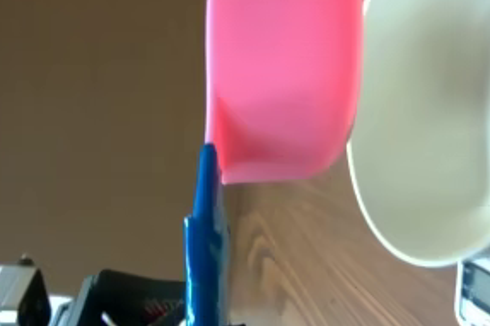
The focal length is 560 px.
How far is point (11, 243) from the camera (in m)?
1.025
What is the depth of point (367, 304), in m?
0.494
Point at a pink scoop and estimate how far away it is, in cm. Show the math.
Location: (282, 14)
Edge pixels: (207, 40), (361, 40)
Size in the image = 361 - 207 = 154 px
Actual size: about 3.4 cm
Distance = focal length * actual size / size in the image = 560 * 3.4 / 154 = 12.4 cm
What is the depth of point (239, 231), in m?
1.029
